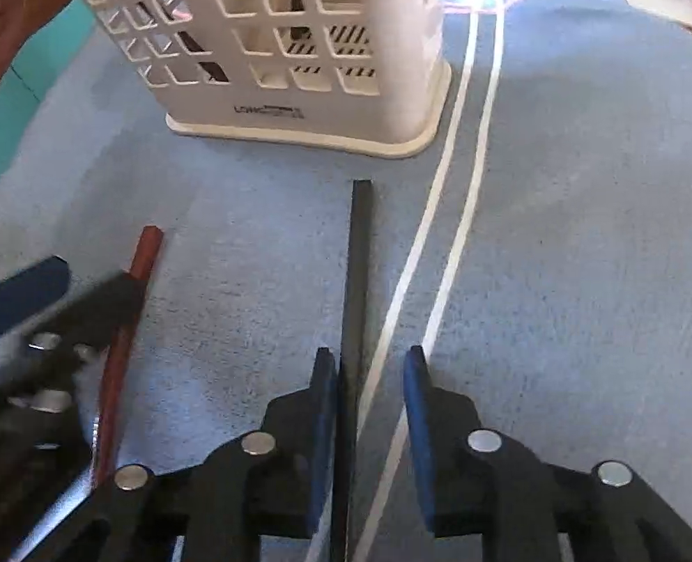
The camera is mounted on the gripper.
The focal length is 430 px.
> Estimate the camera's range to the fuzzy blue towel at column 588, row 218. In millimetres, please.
About 121 millimetres.
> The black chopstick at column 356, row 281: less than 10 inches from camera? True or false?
true
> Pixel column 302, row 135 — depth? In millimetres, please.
162 millimetres, roughly.
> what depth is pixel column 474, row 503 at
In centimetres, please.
Estimated at 6.8 centimetres.
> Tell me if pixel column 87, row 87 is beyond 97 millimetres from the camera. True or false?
true
